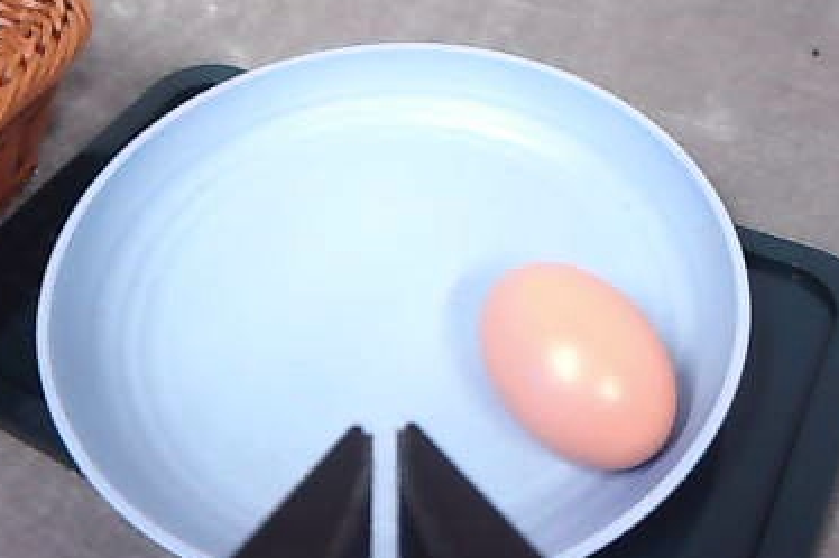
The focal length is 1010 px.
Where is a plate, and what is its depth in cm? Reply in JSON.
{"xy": [268, 276], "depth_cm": 31.6}
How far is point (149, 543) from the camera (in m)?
0.267
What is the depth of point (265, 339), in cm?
30.1
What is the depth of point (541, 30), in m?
0.408
